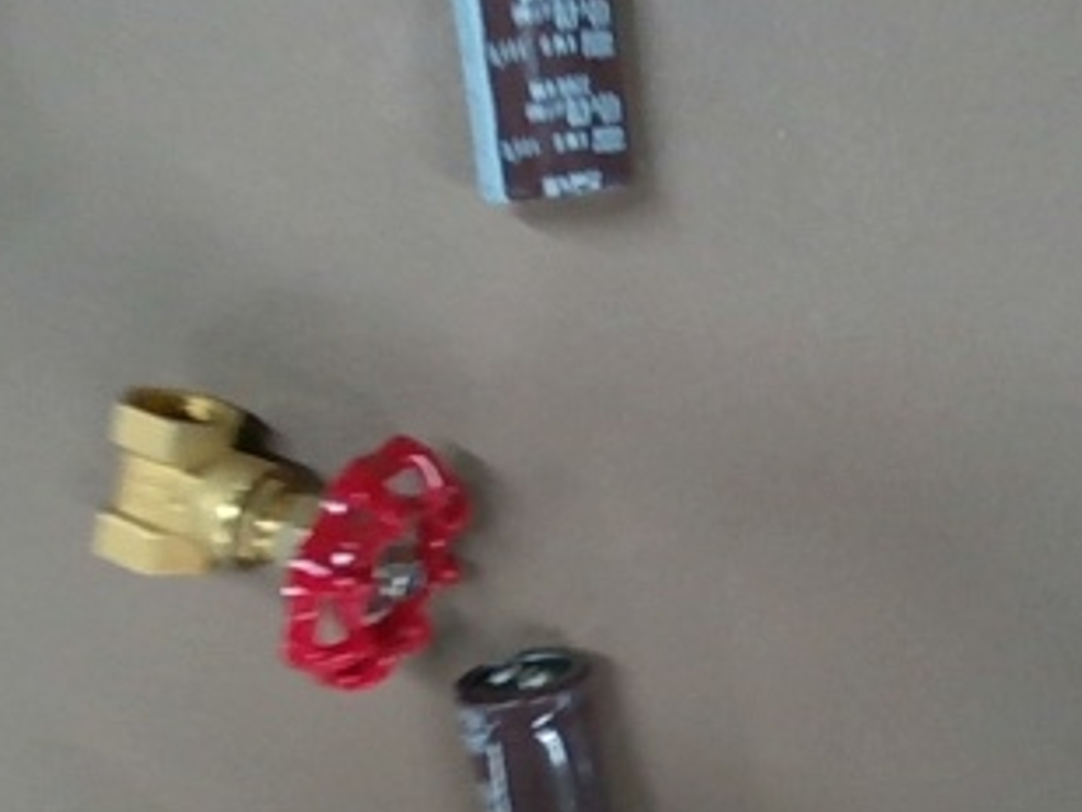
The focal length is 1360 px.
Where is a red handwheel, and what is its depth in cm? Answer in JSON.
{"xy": [369, 568], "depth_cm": 25.2}
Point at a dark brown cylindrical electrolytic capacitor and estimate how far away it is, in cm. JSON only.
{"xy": [523, 708], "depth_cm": 27.6}
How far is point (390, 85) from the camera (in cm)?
26.8
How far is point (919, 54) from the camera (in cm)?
25.4
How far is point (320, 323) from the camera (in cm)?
28.3
